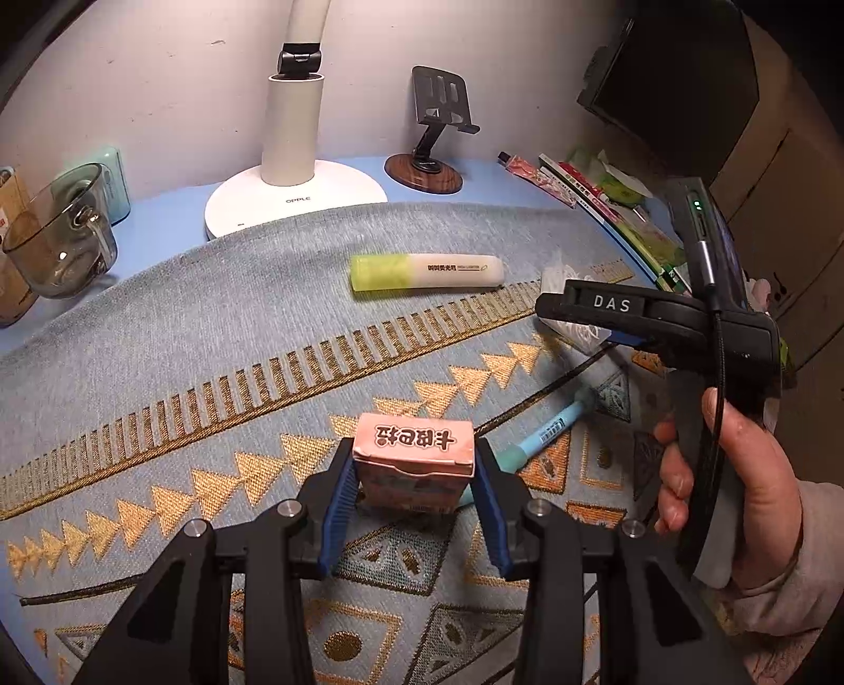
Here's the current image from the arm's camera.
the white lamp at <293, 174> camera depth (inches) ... 9.1
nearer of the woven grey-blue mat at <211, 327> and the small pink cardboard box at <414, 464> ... small pink cardboard box
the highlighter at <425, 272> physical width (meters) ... 0.025
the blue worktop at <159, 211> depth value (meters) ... 0.212
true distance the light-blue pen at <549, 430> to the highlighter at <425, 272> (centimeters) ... 13.1
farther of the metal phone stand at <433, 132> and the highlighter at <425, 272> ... metal phone stand
